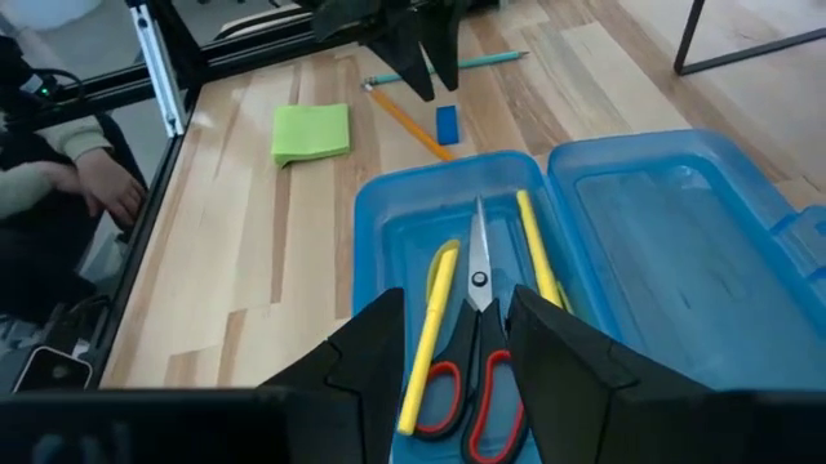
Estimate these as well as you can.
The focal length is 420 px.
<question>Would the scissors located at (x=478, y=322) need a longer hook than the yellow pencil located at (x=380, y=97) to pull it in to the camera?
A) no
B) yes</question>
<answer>A</answer>
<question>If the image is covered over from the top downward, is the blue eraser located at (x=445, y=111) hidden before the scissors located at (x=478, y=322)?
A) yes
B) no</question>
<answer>A</answer>
